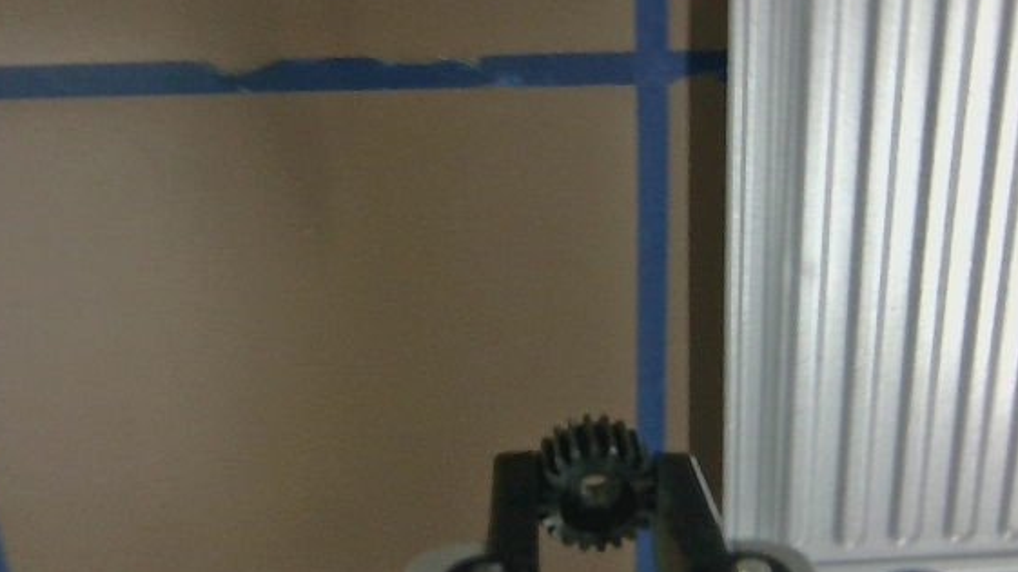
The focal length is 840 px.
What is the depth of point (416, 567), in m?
0.12
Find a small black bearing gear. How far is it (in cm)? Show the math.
Location: (594, 462)
Opposite edges: (545, 483), (652, 483)
Span in the image = 652 - 545 = 107 px
Actual span ~ 1.8 cm
Depth = focal length * actual span / span in the image = 840 * 1.8 / 107 = 14.1 cm
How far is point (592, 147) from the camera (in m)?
0.26
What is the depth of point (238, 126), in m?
0.26
